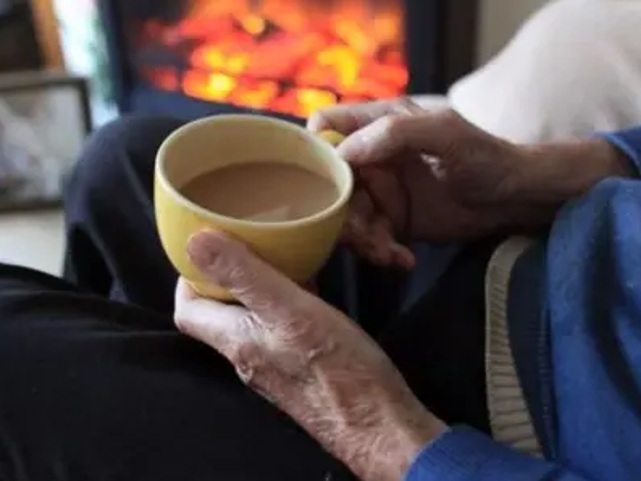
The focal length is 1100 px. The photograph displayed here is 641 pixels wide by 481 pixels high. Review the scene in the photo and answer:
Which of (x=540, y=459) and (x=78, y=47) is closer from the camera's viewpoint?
(x=540, y=459)

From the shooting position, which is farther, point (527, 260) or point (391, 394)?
point (527, 260)

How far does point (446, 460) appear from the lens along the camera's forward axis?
643 millimetres

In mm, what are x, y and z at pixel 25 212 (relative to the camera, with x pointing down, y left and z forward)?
(-45, 471, 1753)

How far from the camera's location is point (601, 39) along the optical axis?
45.7 inches

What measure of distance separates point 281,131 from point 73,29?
1.39m

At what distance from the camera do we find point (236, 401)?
0.73 m

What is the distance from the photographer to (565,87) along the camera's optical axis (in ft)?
3.71

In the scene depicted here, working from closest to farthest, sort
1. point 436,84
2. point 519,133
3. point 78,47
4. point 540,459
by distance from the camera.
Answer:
1. point 540,459
2. point 519,133
3. point 436,84
4. point 78,47

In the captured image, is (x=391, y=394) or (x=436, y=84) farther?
(x=436, y=84)

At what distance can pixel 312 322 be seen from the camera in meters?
0.70

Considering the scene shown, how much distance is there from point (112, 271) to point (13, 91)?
82 centimetres

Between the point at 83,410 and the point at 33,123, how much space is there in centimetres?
109

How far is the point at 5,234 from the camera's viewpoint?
66.9 inches

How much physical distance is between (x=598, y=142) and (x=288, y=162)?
0.99 feet

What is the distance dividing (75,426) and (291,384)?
0.46ft

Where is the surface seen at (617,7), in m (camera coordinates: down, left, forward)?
(-0.25, -0.32, 1.19)

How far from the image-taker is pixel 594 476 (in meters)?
0.66

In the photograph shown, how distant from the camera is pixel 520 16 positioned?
1.59 m

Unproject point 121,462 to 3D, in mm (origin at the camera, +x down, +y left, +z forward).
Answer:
(141, 126, 699)

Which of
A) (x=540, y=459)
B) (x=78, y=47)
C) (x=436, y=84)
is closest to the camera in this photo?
(x=540, y=459)

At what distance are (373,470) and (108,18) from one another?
1262 mm

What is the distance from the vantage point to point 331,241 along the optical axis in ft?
2.33
